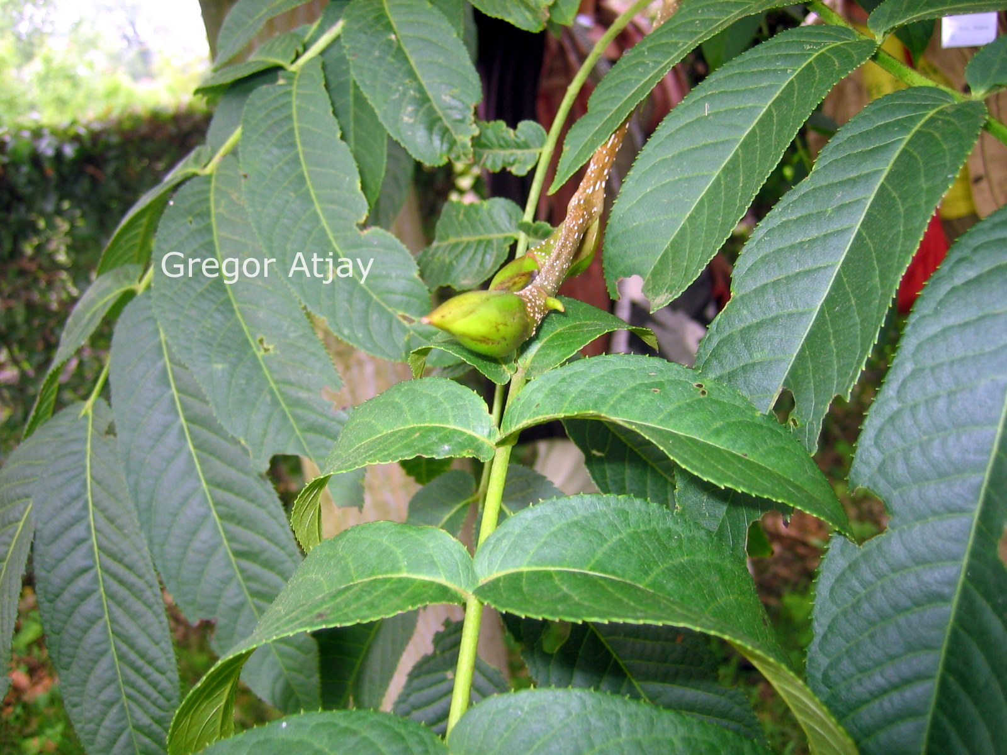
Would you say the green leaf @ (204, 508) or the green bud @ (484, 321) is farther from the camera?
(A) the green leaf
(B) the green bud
A
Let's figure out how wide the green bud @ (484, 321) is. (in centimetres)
1.9 centimetres
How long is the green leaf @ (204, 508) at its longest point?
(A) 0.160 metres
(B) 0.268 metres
A
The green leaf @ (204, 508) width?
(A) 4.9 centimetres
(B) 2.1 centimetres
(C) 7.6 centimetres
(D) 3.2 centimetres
A
